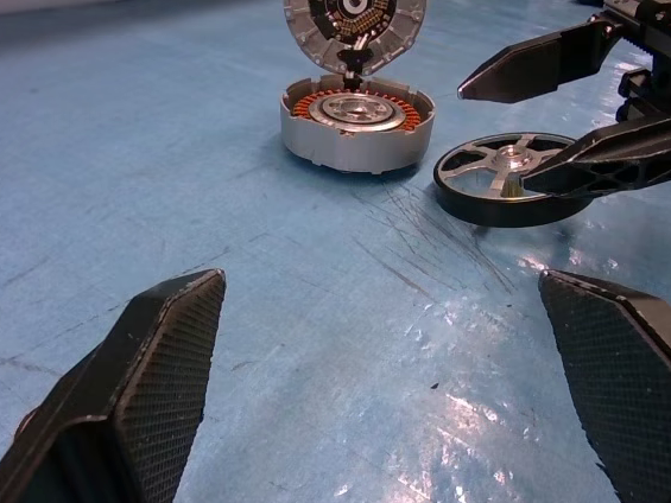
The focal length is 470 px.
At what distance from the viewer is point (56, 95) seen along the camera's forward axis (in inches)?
14.06

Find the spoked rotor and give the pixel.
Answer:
[511, 177]

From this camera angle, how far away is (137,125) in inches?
12.74

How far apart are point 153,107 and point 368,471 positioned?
0.304 meters

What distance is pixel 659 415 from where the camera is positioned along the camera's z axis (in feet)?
0.219

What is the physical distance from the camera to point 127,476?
64 millimetres

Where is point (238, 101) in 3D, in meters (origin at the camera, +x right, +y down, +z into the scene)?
(-0.075, -0.116, 0.363)

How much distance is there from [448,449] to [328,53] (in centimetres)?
25.5

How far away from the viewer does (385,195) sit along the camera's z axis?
0.268 meters

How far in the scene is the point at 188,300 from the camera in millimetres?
85

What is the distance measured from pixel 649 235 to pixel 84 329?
10.84 inches

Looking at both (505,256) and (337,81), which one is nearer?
(505,256)

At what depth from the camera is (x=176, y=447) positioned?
0.078 metres

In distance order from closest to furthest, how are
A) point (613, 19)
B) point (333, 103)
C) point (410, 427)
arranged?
point (410, 427), point (613, 19), point (333, 103)

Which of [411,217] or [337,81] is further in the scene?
[337,81]

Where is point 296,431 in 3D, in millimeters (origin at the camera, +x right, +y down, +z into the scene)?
(-13, 59, 155)

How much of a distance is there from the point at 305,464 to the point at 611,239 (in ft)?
0.648

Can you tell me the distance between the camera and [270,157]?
296 millimetres
